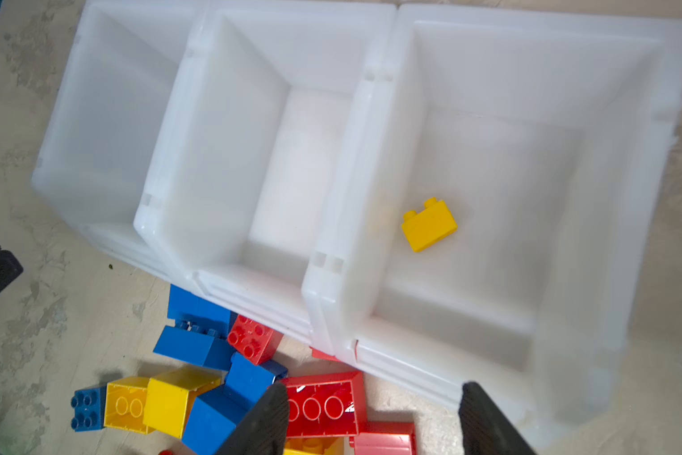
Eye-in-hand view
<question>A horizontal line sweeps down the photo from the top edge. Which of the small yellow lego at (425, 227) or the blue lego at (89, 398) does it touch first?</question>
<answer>The small yellow lego</answer>
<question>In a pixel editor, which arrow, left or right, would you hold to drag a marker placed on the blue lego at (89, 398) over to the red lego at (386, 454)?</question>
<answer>Right</answer>
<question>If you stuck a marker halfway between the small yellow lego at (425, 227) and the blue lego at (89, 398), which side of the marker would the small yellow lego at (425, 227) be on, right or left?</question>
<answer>Right</answer>
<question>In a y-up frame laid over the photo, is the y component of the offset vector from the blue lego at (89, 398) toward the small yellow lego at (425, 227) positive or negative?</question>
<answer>Positive</answer>
